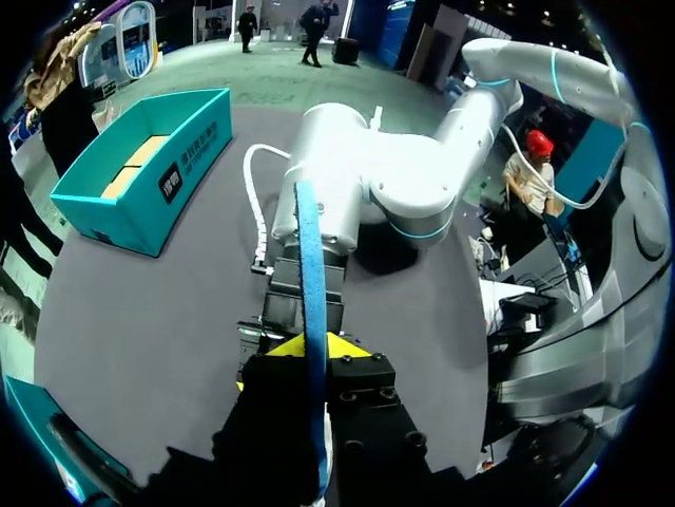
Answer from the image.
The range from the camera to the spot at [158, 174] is 253 millimeters.
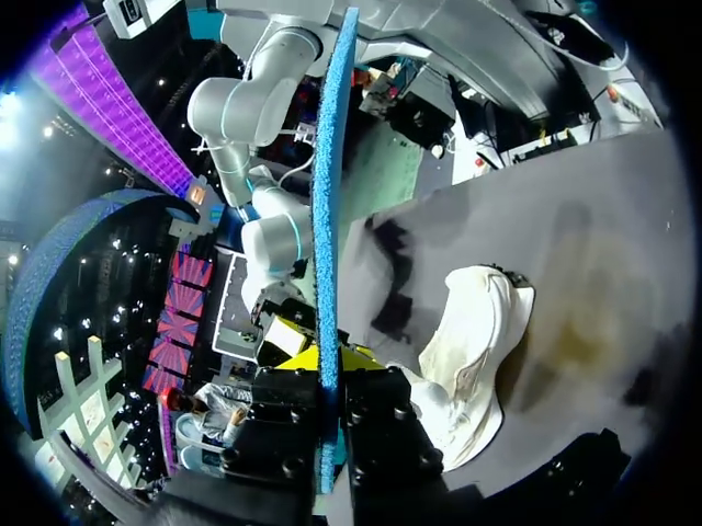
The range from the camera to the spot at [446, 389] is 192 millimeters.
